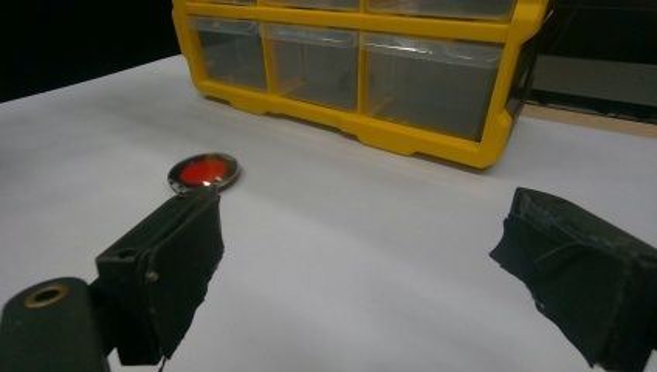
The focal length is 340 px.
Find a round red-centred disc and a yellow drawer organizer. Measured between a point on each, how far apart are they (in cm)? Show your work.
Round red-centred disc: at (211, 169), depth ≈ 30.0 cm
Yellow drawer organizer: at (391, 70), depth ≈ 30.2 cm
Offset in the image plane ≈ 18.4 cm
Depth offset = 30.2 - 30.0 = 0.2 cm
Straight-line distance = sqrt(offset in the image plane^2 + depth offset^2) = sqrt(18.4^2 + 0.2^2) = 18.4 cm
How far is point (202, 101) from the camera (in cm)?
46.1
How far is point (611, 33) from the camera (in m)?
0.911
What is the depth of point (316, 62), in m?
0.341
